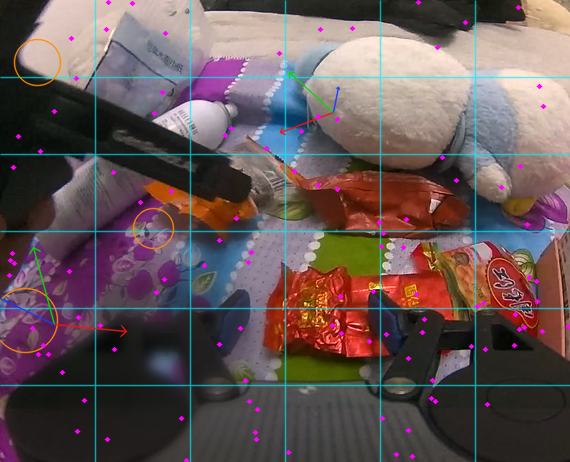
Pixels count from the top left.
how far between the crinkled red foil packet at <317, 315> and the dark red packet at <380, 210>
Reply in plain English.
About 94 millimetres.
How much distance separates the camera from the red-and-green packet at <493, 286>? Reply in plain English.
It's roughly 160 millimetres from the lens.
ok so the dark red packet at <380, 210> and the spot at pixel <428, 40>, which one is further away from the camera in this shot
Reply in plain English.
I'd go with the spot at pixel <428, 40>.
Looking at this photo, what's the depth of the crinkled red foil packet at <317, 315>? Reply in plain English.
159 millimetres.
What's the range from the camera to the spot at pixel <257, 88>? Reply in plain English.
298 millimetres from the camera.
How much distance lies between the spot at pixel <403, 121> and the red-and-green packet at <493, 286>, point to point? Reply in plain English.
Around 121 millimetres, point to point.
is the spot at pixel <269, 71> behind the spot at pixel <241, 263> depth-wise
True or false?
True
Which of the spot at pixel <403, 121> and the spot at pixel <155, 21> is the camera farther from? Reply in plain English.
That's the spot at pixel <155, 21>.
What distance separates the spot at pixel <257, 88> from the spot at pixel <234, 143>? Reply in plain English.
Best guess: 65 millimetres.
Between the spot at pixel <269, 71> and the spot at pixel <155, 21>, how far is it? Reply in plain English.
It's about 138 millimetres.
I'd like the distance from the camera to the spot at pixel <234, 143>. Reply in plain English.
Depth: 299 millimetres.
